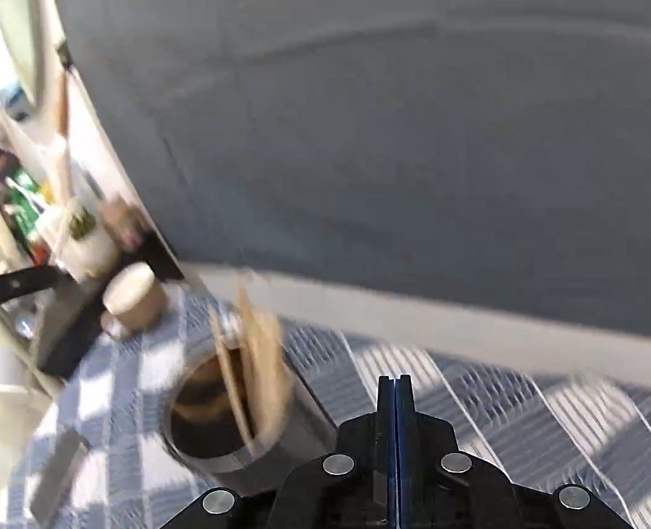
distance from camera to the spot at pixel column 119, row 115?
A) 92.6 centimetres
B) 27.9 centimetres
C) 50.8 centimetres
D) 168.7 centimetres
C)

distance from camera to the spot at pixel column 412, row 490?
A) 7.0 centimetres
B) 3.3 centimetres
A)

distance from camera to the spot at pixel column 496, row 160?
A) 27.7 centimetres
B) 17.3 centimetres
A)

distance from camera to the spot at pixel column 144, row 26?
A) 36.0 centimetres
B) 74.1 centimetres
A)

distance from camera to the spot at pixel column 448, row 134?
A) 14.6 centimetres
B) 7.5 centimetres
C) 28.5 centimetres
C)

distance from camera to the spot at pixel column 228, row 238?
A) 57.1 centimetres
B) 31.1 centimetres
A)

